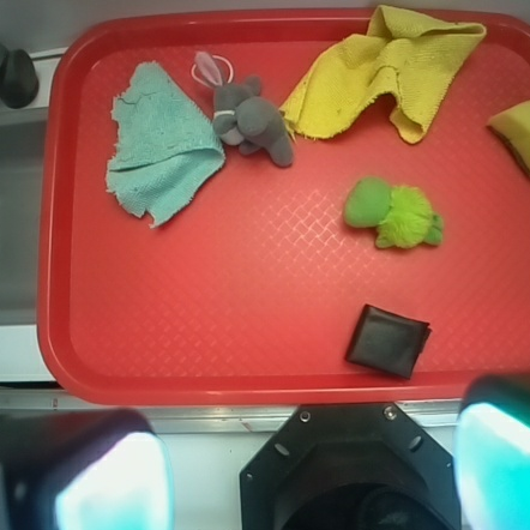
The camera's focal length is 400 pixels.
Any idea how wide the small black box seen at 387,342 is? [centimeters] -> 4.8
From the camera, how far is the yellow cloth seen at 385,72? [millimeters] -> 271
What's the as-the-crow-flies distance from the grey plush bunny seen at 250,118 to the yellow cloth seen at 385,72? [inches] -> 3.9
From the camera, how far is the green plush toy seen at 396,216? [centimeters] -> 26.8
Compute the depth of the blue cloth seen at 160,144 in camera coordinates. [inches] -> 11.7
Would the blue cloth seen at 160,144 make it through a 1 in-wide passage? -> No
